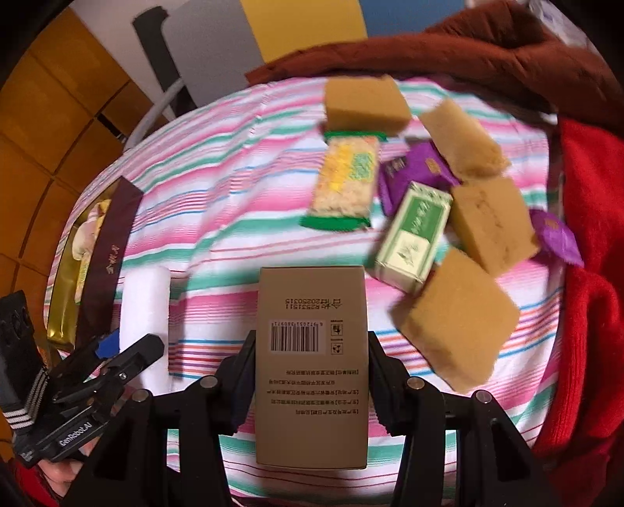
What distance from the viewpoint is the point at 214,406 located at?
67mm

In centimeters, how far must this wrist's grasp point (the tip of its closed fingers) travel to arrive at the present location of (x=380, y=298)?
5.8

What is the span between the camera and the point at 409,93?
0.22m

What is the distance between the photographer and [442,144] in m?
0.15

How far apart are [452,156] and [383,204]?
0.07 metres

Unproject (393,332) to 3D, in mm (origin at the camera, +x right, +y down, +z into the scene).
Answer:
(55, 39, 148)

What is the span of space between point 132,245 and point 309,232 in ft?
0.87

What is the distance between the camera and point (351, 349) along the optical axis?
3.74 inches

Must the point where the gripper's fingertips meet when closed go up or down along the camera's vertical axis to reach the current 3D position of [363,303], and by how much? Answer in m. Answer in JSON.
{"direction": "up", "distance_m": 0.023}

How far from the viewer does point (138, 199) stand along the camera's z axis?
0.982ft

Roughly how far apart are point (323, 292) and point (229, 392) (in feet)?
0.19

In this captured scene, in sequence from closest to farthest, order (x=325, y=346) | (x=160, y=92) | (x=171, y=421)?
(x=171, y=421)
(x=325, y=346)
(x=160, y=92)

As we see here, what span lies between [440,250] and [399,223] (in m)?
0.04

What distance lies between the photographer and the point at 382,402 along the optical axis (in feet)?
0.25

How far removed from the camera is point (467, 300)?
0.367 ft

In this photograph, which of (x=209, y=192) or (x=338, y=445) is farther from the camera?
(x=209, y=192)

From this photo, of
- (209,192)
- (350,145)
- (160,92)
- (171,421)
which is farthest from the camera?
(160,92)

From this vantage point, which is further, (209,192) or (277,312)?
(209,192)

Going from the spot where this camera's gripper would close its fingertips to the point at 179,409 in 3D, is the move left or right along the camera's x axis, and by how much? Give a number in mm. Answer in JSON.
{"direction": "left", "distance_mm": 47}

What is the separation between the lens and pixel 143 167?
0.35 meters

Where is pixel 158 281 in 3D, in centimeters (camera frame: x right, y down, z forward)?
(-11.2, 0.7, 15.1)

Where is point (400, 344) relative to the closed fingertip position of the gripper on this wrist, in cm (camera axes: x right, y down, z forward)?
(5.8, 1.1, 1.5)

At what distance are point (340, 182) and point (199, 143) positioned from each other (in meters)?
0.26

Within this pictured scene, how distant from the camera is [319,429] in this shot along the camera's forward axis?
83 mm

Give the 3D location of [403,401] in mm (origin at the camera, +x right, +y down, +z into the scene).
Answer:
(32, 44, 69)

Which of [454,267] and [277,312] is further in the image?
[454,267]

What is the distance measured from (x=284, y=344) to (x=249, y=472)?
13.2 centimetres
